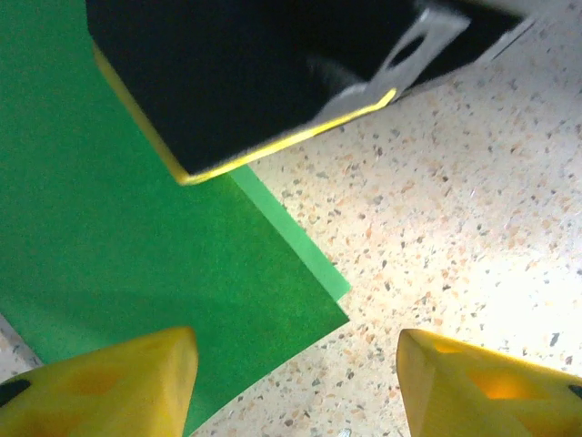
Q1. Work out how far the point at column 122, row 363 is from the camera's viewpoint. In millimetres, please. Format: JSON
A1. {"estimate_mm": 72}

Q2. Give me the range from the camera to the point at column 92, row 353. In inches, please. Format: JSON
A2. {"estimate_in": 3.0}

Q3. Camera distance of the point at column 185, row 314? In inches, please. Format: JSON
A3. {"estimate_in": 4.5}

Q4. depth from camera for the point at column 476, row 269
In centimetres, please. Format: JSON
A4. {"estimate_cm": 13.2}

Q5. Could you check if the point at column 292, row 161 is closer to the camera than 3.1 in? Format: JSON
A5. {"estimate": false}

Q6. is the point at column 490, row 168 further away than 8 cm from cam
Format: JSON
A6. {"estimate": true}

